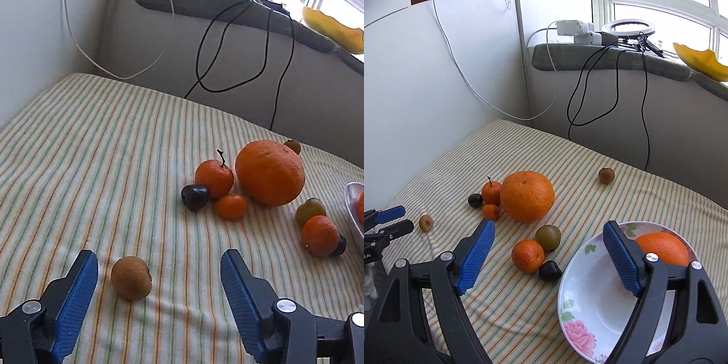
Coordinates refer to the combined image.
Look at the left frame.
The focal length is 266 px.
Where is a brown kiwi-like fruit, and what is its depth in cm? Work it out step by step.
Pixel: (130, 276)
Endpoints: (112, 285), (150, 272)
Span in pixels = sqrt((150 - 112)**2 + (285 - 272)**2) = 40 px
Physical span ~ 2.3 cm
Depth = focal length * physical span / span in pixels = 266 * 2.3 / 40 = 15.3 cm
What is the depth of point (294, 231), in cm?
24.1
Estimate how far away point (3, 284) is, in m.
0.135
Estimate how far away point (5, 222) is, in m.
0.168
